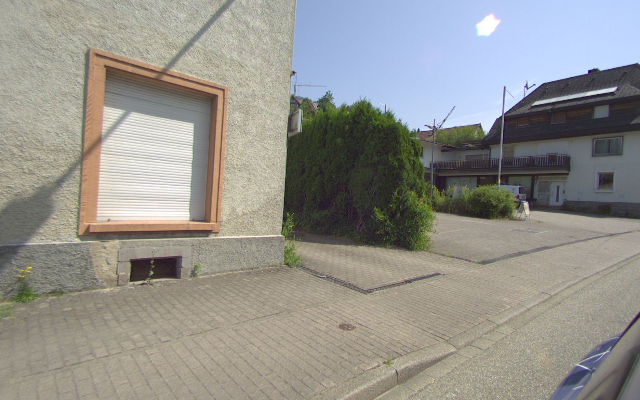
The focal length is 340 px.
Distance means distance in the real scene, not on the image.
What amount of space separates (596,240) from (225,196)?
504 inches

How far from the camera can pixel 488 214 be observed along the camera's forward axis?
18477 millimetres

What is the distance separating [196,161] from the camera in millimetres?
5357

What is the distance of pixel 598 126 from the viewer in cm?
2714

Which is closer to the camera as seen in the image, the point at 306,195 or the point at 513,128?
the point at 306,195

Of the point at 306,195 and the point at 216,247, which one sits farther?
the point at 306,195

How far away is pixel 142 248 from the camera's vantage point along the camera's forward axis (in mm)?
4607

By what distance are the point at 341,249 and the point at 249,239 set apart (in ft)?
8.95

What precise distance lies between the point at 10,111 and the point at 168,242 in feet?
7.49

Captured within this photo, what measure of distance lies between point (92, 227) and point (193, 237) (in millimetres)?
1304

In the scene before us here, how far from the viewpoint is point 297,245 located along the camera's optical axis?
8.12m

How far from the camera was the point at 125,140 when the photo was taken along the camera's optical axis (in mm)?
4630

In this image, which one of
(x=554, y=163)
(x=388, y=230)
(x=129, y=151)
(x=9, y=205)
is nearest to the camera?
(x=9, y=205)

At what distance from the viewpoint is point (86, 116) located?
4.15 m

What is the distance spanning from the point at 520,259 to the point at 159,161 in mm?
7743

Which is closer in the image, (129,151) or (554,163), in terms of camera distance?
(129,151)

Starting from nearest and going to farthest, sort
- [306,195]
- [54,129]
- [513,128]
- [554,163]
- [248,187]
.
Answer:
1. [54,129]
2. [248,187]
3. [306,195]
4. [554,163]
5. [513,128]

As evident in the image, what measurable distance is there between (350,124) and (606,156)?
27.9 m

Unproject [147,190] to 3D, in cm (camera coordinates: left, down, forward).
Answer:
(249, -13, 485)

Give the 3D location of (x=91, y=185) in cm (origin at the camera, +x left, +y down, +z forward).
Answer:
(288, -17, 423)

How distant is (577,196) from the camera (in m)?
28.7

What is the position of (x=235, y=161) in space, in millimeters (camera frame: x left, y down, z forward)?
(1390, -613, 5567)

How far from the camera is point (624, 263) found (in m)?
8.32
